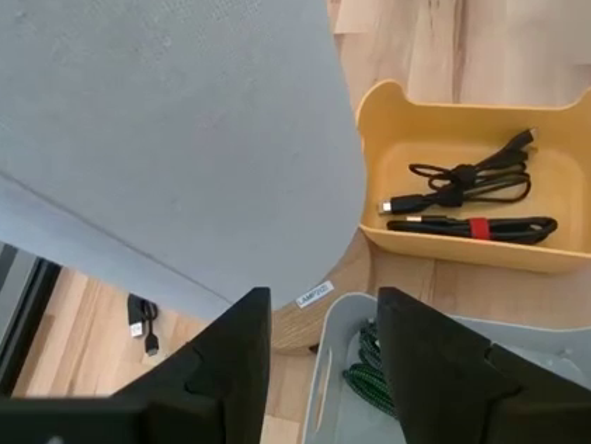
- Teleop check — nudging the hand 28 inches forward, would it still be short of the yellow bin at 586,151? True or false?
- False.
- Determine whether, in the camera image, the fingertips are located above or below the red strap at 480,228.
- Below.
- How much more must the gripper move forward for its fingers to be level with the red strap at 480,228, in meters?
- 0.255 meters.
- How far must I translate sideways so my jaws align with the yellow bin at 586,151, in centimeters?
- Right by 24.2 centimeters.
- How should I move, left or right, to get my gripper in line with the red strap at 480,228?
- Right.
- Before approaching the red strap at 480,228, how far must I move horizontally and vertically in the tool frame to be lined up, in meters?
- Right by 0.149 meters, then down by 0.069 meters.
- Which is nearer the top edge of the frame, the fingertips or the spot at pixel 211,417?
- The fingertips.
